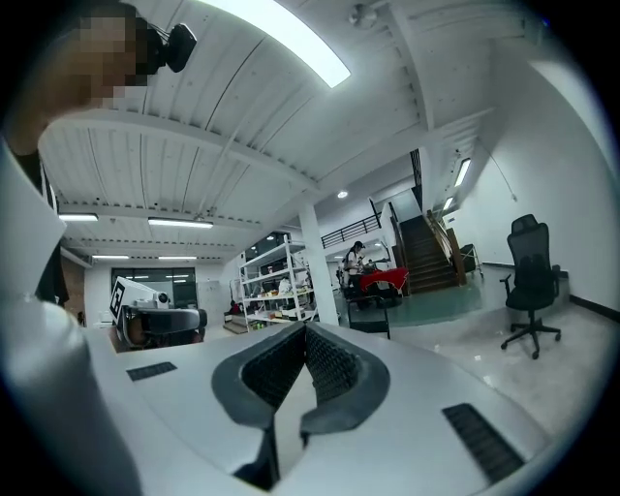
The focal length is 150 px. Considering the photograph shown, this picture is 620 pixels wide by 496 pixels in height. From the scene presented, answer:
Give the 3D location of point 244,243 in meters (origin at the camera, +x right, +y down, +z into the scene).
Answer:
(-1.989, -0.210, 4.442)

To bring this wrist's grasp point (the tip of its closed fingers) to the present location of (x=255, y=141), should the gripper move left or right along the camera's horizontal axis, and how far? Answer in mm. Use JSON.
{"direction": "left", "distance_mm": 620}

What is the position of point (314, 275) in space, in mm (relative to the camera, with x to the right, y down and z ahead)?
(122, 441, 2513)

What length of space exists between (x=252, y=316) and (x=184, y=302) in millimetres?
4003

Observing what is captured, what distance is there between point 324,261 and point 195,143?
248.6 centimetres

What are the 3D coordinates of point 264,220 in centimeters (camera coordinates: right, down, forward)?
(-106.8, -75.4, 358.0)

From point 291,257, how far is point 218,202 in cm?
172.5

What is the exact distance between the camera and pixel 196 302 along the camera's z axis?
498.4 centimetres

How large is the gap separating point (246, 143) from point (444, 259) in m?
4.95

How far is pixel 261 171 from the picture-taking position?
200.4 cm

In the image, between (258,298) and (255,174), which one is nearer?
(255,174)

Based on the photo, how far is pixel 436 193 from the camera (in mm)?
3209

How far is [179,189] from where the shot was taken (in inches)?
70.58

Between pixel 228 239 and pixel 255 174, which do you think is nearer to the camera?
pixel 255 174

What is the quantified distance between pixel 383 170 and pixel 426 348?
7.00 m

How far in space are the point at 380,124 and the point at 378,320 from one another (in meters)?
2.92

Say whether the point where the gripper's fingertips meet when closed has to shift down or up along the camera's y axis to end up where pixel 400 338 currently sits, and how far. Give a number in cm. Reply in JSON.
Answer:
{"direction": "down", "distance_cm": 115.6}

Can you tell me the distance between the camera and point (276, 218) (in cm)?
328.1

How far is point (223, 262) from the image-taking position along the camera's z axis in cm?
590.2

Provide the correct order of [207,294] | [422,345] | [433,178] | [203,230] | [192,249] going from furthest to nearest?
[207,294]
[192,249]
[203,230]
[433,178]
[422,345]

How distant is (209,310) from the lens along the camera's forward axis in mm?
4988

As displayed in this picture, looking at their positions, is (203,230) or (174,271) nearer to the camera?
(203,230)

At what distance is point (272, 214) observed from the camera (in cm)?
336.0

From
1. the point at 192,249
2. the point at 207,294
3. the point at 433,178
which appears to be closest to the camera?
the point at 433,178

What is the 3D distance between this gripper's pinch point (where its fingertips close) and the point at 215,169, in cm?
203.6

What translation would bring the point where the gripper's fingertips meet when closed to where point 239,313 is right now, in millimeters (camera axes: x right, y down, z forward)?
(-2866, 2637, 5543)

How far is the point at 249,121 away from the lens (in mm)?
1198
